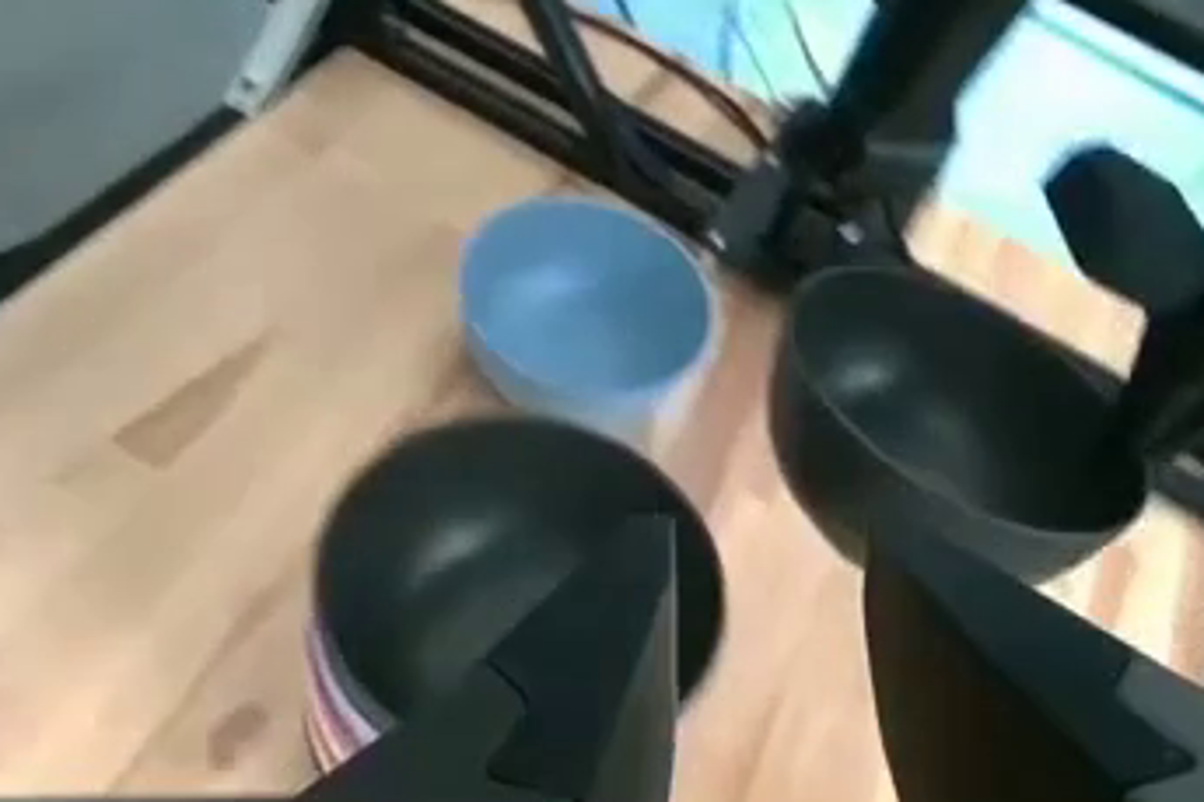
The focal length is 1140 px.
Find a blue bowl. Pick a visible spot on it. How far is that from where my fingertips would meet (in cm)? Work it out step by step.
Where the fingertips would meet: pixel (789, 560), depth ≈ 10.9 cm
Blue bowl: pixel (589, 299), depth ≈ 70.6 cm
Ahead = object depth − fingertip depth = 70.6 − 10.9 = 59.7 cm
Right of the fingertips ≈ -6.6 cm
Down from the fingertips ≈ -6.0 cm
Straight-line distance = √(ahead² + right² + down²) = √(59.7² + (-6.6)² + (-6.0)²) = 60.4 cm
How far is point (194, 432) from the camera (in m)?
0.601
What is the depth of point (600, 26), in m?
0.923
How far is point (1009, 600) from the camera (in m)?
0.084
